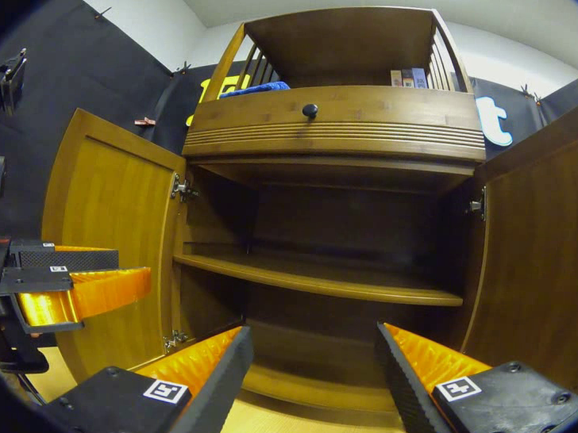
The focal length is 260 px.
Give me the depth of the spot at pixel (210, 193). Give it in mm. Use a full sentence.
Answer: Measured from the camera, the spot at pixel (210, 193) is 584 mm away.
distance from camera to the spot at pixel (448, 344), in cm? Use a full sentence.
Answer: Along the camera's viewing axis, the spot at pixel (448, 344) is 31.4 cm out.
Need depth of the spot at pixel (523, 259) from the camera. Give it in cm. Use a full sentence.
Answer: The z-distance from the camera to the spot at pixel (523, 259) is 18.2 cm.
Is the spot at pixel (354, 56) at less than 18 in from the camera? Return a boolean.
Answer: False
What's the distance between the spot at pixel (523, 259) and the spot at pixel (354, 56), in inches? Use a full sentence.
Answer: From the spot at pixel (523, 259) to the spot at pixel (354, 56) it is 34.7 in.
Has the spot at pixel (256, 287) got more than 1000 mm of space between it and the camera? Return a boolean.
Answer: False
